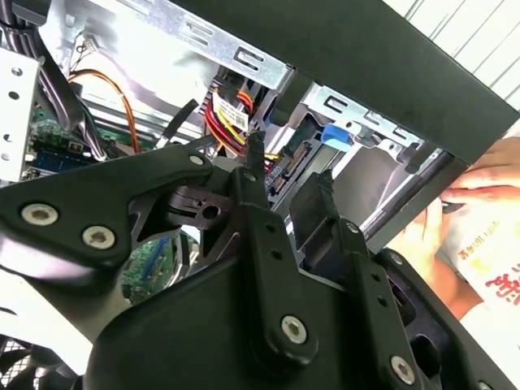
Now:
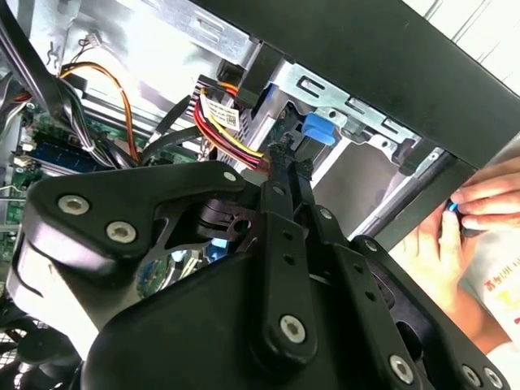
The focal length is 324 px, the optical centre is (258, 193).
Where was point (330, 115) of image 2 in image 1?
[346, 125]
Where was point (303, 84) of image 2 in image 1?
[329, 102]
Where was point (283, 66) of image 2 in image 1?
[312, 88]
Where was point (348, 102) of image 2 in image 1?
[366, 116]
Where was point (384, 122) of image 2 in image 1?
[395, 130]
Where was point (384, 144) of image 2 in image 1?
[391, 146]
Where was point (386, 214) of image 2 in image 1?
[391, 206]
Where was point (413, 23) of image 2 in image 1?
[427, 48]
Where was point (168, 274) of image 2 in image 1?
[176, 270]
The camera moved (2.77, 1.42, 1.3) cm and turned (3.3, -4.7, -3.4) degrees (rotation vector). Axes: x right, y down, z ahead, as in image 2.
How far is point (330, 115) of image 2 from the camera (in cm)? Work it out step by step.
Same point in image 1: (346, 125)
Lens distortion: small
With the camera's turn undone = (346, 125) rotated by (-3.3, 4.7, 3.4) degrees = (378, 149)
Disparity in x = 378 - 330 = 48 px
Pixels from centre = 378 - 258 = 120 px
Depth = (focal length * move right - pixels from centre * move ahead) / disparity = (324 * 2.77 - 120 * 1.3) / 48 = (897.48 - 156) / 48 = 741.48 / 48 = 15.4 cm
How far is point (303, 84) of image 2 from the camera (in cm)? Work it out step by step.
Same point in image 1: (329, 102)
Lens distortion: small
With the camera's turn undone = (329, 102) rotated by (-3.3, 4.7, 3.4) degrees = (361, 125)
Disparity in x = 361 - 303 = 58 px
Pixels from centre = 361 - 258 = 103 px
Depth = (focal length * move right - pixels from centre * move ahead) / disparity = (324 * 2.77 - 103 * 1.3) / 58 = (897.48 - 133.9) / 58 = 763.58 / 58 = 13.2 cm
